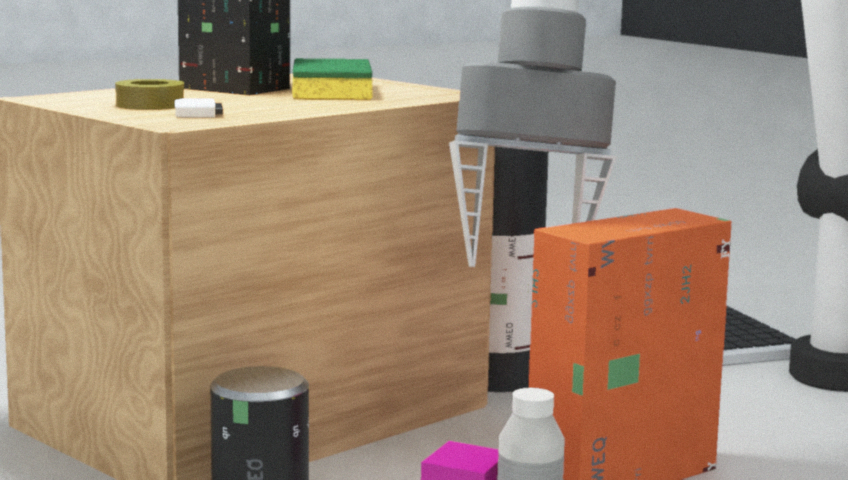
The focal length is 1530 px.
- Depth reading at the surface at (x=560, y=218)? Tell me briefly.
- About 2.29 m from the camera.
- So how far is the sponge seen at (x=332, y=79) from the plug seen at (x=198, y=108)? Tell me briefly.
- ~0.16 m
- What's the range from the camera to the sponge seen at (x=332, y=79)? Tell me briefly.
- Estimated at 1.33 m.
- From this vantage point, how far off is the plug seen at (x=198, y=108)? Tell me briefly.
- 1.21 m, roughly.
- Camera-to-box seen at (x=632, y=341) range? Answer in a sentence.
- It's 1.20 m away.
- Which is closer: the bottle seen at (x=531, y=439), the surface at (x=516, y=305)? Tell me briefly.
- Closer: the bottle seen at (x=531, y=439)
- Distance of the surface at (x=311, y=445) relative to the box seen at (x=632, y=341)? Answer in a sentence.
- I get 0.29 m.
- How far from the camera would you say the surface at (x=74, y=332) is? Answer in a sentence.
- It's roughly 1.26 m from the lens.
